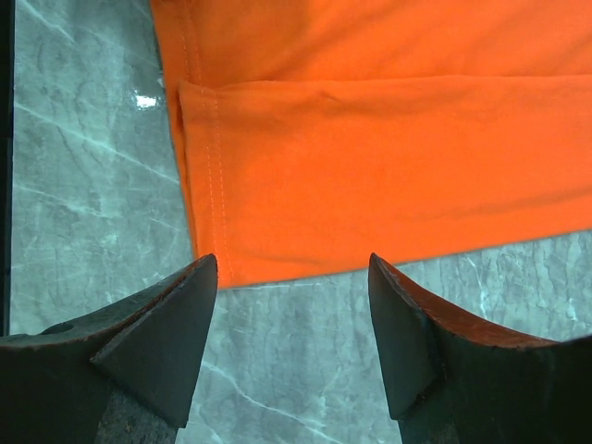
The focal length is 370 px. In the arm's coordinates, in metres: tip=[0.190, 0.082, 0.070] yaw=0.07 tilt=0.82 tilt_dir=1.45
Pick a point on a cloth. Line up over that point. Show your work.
Cloth: pixel (405, 129)
Where the gripper would land: (274, 244)
Gap right in the image: about 0.080 m
Gap up in the image: about 0.067 m
Image right, in the arm's axes = (cos(yaw), sin(yaw)) = (cos(0.07), sin(0.07)) = (0.998, 0.070)
Image up, in the arm's axes = (-sin(yaw), cos(yaw)) = (-0.070, 0.998)
Move = gap right * image right + gap up * image up = 0.080 * (0.998, 0.070) + 0.067 * (-0.070, 0.998) = (0.075, 0.072) m
New position = tip + move = (0.190, 0.082) + (0.075, 0.072) = (0.265, 0.154) m
Length of the move = sqrt(0.075^2 + 0.072^2) = 0.104 m
Lined up before moving (within 0.02 m)? 0.104 >= 0.02, so no
